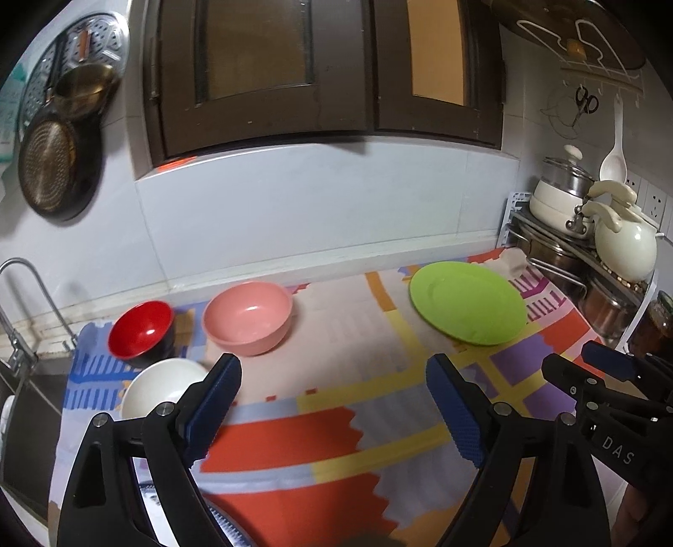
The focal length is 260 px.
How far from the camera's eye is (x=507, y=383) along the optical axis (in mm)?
267

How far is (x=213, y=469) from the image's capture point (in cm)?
19.9

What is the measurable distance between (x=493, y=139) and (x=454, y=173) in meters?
0.21

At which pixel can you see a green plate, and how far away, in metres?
(468, 301), 0.402 metres

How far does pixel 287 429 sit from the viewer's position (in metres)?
0.25

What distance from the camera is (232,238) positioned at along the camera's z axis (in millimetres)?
385

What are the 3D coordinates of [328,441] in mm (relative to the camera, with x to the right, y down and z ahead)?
(-5, 161, 235)

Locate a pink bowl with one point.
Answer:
(248, 316)

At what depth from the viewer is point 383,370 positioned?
309 mm

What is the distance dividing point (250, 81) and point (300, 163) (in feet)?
0.54

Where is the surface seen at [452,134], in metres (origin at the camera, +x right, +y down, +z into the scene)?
(0.250, -0.320, 0.432)

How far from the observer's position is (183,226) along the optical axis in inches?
13.66

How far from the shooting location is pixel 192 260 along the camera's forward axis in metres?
0.38

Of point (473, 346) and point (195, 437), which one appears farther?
point (473, 346)

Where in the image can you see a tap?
(50, 297)

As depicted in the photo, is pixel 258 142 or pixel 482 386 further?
pixel 258 142

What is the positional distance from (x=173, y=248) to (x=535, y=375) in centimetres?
58.6

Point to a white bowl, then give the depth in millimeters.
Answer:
(162, 389), 247 millimeters

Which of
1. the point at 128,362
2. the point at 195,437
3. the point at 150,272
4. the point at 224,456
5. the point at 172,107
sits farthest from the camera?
the point at 150,272

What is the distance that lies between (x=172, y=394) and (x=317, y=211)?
33.8cm

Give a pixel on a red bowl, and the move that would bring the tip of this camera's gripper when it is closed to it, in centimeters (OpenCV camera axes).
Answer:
(142, 331), offset (-30.1, 3.6, 19.2)

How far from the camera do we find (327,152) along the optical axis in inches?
13.68
